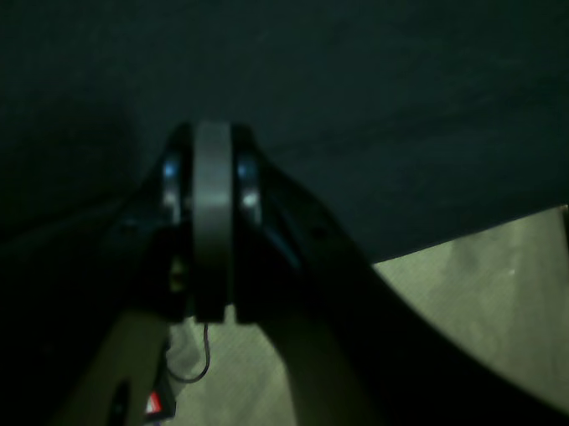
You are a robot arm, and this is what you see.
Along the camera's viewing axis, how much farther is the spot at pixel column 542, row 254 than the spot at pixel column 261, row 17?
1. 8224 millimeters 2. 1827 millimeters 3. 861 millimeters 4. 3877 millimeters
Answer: 3. 861 millimeters
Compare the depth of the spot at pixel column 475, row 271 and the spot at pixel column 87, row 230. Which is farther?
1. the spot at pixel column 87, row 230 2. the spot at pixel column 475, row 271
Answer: 2. the spot at pixel column 475, row 271
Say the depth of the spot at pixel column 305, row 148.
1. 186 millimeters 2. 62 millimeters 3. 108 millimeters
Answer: 1. 186 millimeters
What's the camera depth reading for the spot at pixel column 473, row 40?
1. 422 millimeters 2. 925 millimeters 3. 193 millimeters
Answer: 3. 193 millimeters
